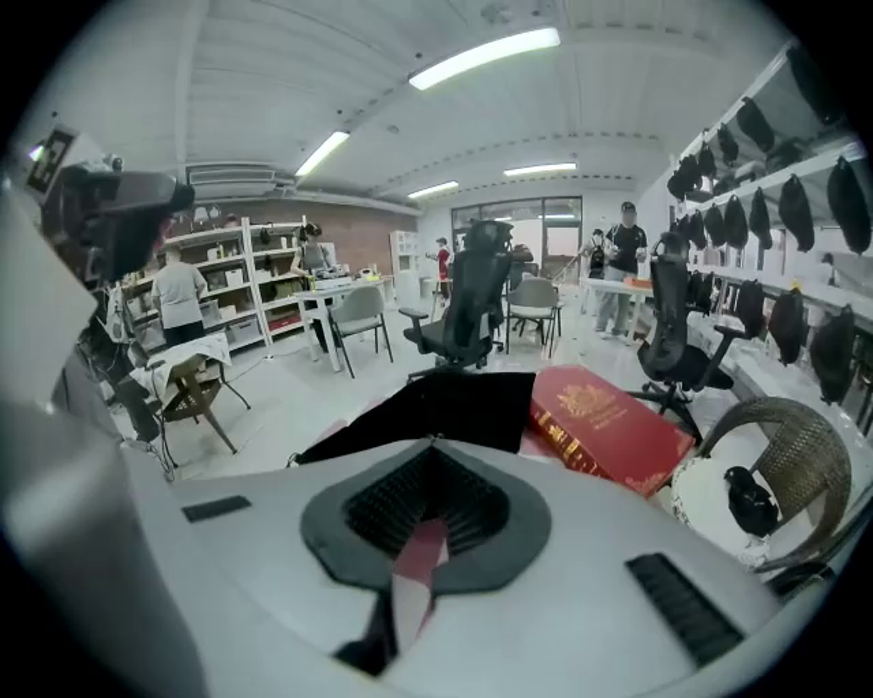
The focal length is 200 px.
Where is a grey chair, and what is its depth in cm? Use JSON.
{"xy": [359, 314], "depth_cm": 165.6}
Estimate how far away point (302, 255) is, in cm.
200.7
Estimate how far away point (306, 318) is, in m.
2.01
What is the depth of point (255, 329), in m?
2.62
